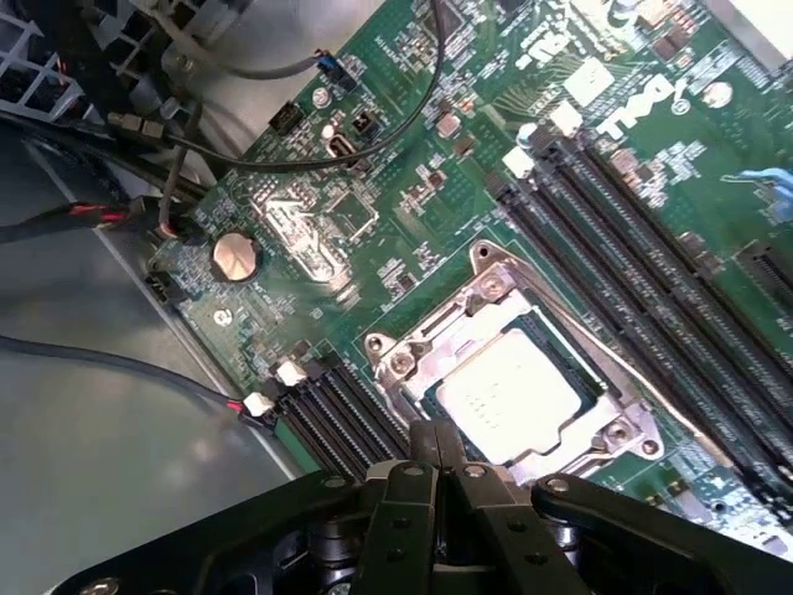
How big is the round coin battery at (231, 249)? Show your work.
True size: about 2.2 cm
Edge pixels: (222, 234), (250, 277)
Size in pixels = sqrt((250 - 222)^2 + (277 - 234)^2) = 51 px
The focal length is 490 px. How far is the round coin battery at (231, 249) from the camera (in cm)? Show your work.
Distance from the camera = focal length * true size / size in pixels = 490 * 2.2 / 51 = 21.1 cm
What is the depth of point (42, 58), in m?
0.180
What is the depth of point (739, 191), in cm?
16.4
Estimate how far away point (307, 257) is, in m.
0.203
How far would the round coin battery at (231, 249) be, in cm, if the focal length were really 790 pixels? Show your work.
Distance from the camera = focal length * true size / size in pixels = 790 * 2.2 / 51 = 34.1 cm
